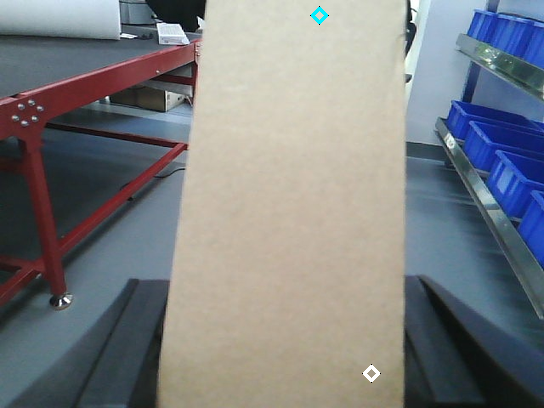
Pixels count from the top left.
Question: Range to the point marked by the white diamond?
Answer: Around 0.08 meters.

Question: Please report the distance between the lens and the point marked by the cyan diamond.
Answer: Around 0.09 meters.

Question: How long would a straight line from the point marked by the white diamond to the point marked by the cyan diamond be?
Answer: Around 0.07 meters.

